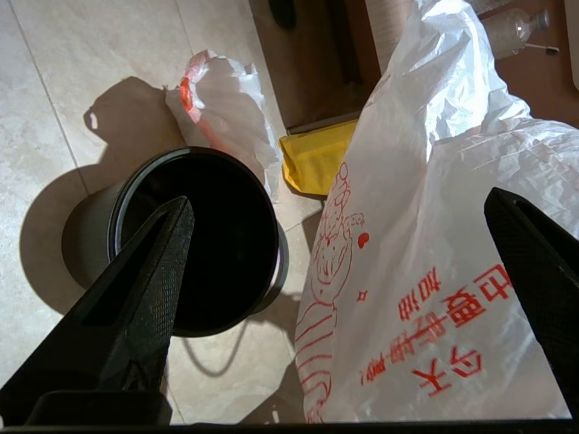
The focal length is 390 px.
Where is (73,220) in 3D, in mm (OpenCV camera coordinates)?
(-342, 7, 628)

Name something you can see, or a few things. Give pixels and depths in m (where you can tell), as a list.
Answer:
- yellow tote (312, 160): 0.940 m
- bin (201, 240)
- clear bottle (512, 26)
- full trash bag (226, 114): 0.597 m

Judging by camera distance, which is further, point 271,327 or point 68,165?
point 271,327

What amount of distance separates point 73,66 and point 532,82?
95.8cm

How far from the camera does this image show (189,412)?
2.601 feet

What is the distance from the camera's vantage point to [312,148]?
0.928 meters

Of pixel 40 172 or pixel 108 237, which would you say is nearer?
pixel 108 237

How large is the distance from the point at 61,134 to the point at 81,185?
0.089 metres

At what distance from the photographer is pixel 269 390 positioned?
37.08 inches

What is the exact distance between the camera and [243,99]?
1.952ft

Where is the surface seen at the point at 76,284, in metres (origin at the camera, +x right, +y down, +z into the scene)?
(-0.357, 0.113, 0.662)

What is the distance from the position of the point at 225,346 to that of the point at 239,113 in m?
0.519

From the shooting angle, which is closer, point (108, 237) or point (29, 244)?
point (108, 237)

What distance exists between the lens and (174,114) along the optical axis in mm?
798

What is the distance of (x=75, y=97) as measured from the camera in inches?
26.77

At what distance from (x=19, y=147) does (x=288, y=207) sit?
1.943 ft

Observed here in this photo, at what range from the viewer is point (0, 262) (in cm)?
59.3

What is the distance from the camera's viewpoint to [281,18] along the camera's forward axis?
1023 millimetres
